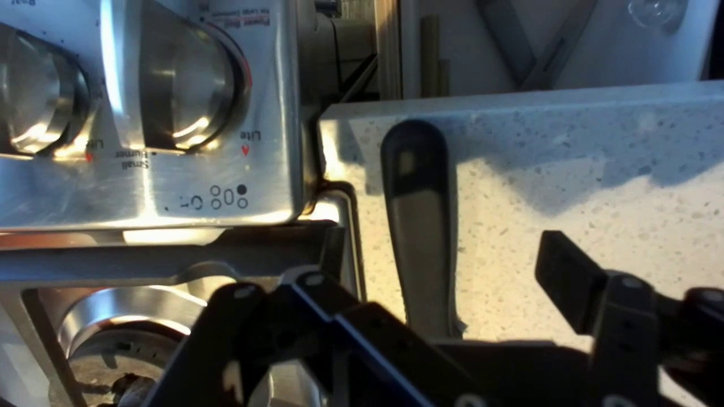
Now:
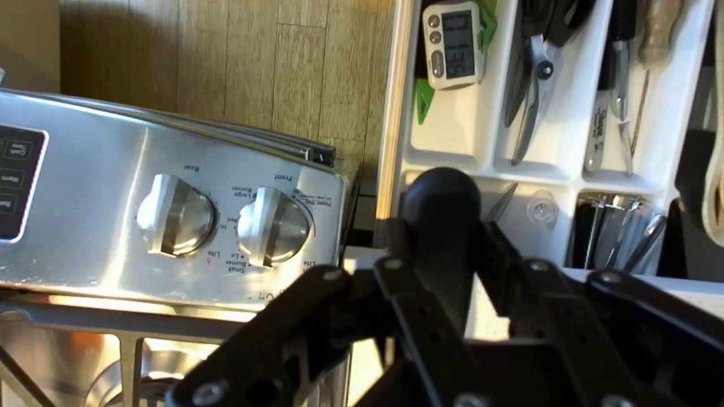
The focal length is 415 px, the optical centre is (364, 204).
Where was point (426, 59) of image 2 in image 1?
out of view
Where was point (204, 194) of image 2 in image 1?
[49, 42]
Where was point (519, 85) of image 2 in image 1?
out of view
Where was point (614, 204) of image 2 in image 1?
out of view
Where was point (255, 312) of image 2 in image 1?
[184, 229]
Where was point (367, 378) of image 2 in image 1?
[391, 299]
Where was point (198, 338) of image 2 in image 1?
[103, 281]
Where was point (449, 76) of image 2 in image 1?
out of view
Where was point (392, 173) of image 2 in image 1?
out of view
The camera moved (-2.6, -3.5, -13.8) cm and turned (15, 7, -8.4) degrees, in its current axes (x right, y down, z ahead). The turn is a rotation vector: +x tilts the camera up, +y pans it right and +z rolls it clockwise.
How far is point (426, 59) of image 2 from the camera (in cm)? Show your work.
Match in image 1: out of view, so can't triangulate
Estimated depth ≈ 42.1 cm
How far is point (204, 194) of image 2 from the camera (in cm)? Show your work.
Match in image 1: (49, 42)
Lens distortion: small
With the camera's turn undone = (49, 42) rotated by (-15, -7, 8.4) degrees = (13, 100)
Shift in x = 13 - 204 = -191 px
Pixels from centre = 13 - 364 = -351 px
Depth = (focal length * move right - pixels from centre * move ahead) / shift = (415 * (-2.6) - (-351) * (-13.8)) / (-191) = (-1079 - 4843.8) / (-191) = -5922.8 / (-191) = 31.0 cm
